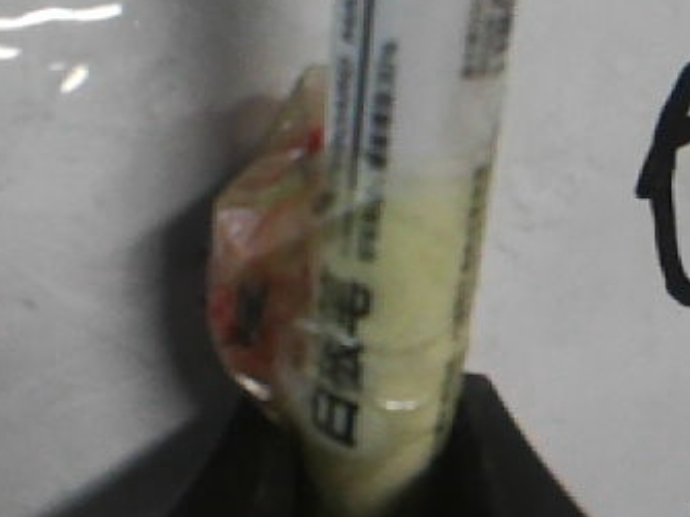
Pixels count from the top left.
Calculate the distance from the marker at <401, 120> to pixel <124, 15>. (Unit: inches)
1.3 in.
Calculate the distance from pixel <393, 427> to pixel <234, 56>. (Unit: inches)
1.6 in.
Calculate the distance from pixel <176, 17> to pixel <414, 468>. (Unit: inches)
1.9 in.
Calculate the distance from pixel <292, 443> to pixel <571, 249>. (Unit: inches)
2.3 in.
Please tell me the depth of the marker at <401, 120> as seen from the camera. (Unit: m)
0.080 m.
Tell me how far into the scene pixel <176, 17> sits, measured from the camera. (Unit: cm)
9.8 cm.
